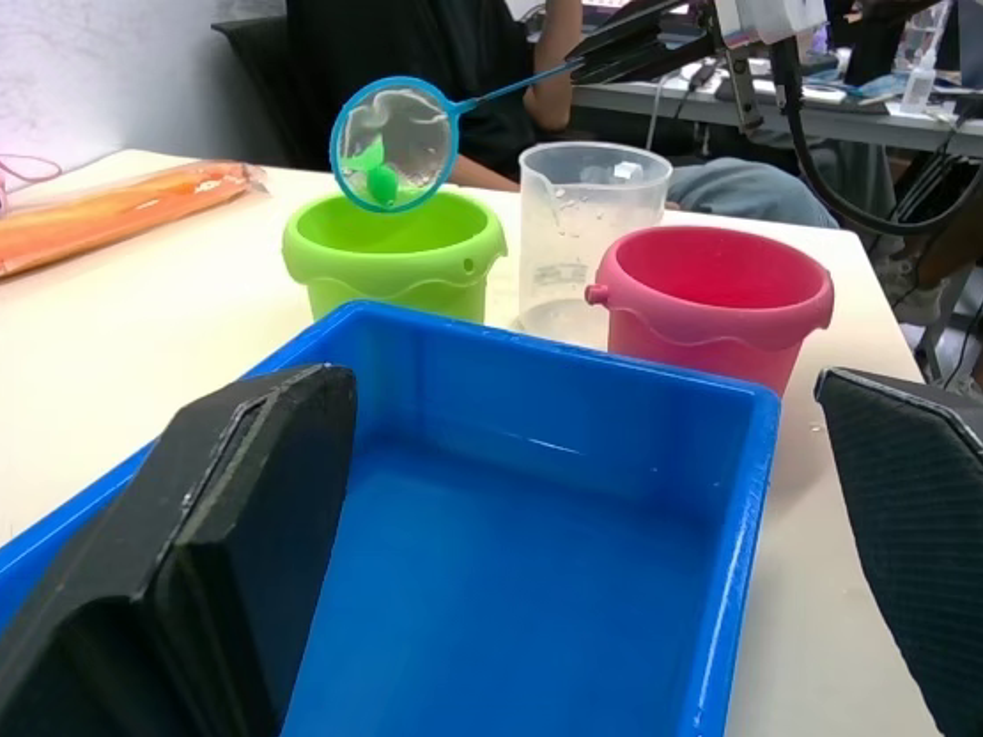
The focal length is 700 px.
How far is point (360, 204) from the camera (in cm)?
38.1
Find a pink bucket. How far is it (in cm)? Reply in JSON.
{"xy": [679, 314], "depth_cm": 31.9}
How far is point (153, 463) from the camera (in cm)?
6.4
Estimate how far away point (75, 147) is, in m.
0.761
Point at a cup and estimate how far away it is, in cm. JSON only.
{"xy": [588, 193], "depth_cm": 40.5}
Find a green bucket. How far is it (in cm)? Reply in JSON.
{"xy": [422, 257], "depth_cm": 35.4}
